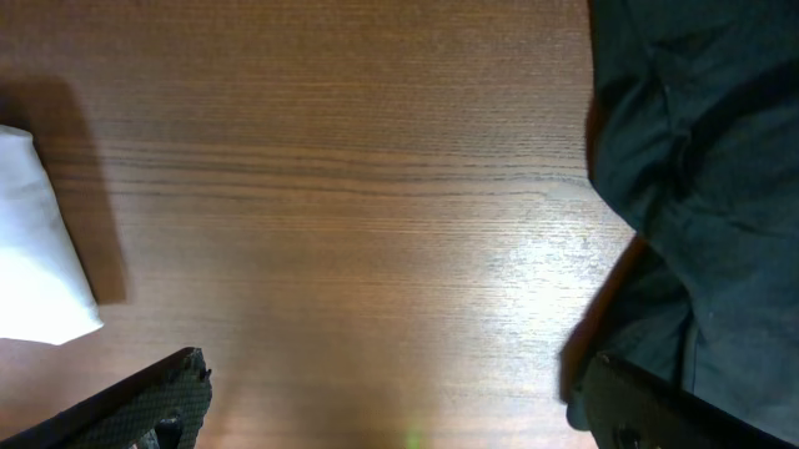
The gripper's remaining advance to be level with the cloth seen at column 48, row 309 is 6.3 inches.
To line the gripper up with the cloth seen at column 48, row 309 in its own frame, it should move 9.7 inches left and 4.0 inches down.
